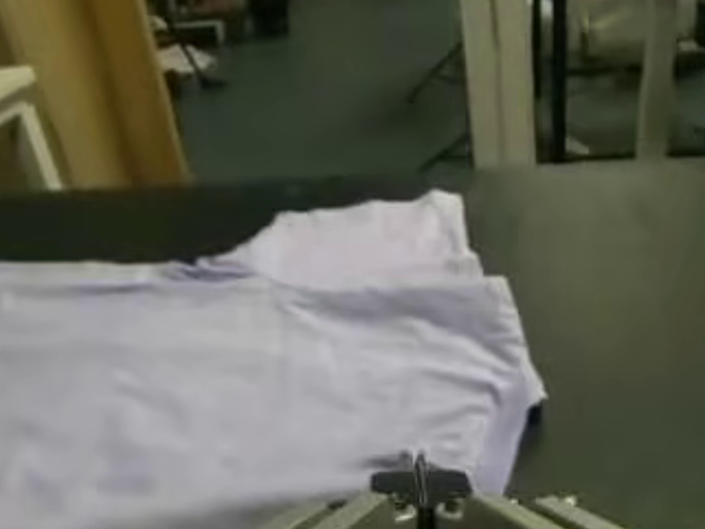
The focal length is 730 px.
The spot at (16, 93) and the spot at (655, 306): which of them is farther from the lens? spot at (16, 93)
Estimate the camera's range to the spot at (168, 424). (Unit: cm) Number only. 37.8
What depth does the camera see the spot at (378, 451) at in cm? Number only. 33.5
